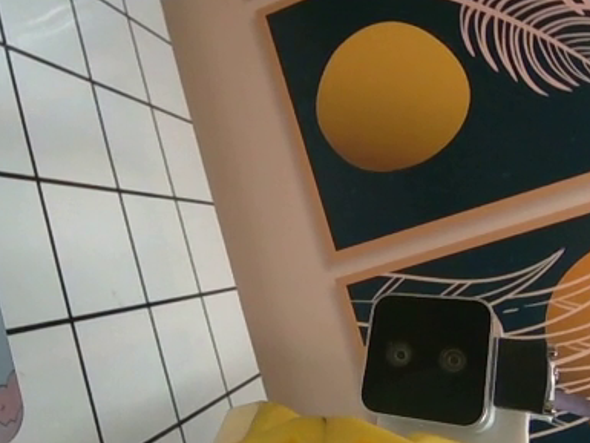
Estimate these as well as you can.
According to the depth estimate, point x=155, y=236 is 552 mm from the camera.
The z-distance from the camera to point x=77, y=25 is 538 mm.
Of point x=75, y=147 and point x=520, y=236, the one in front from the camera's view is point x=75, y=147.
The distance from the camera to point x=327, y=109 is 731 mm.
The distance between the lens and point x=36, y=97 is 450 mm.
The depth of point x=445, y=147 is 690 mm.
